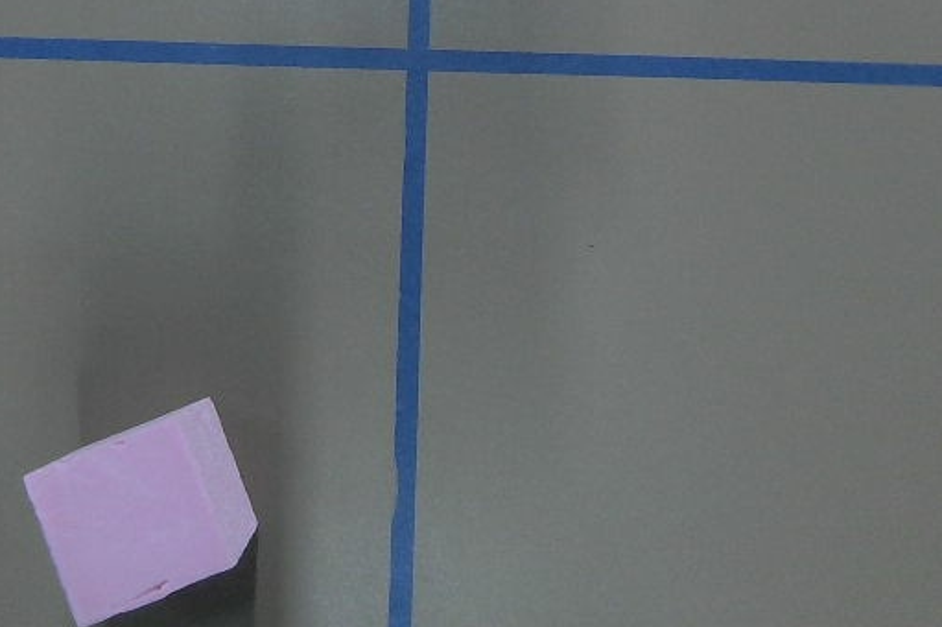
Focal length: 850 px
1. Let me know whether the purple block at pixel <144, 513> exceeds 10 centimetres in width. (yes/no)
no
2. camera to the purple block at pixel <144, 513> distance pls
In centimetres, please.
approx. 31.4 centimetres
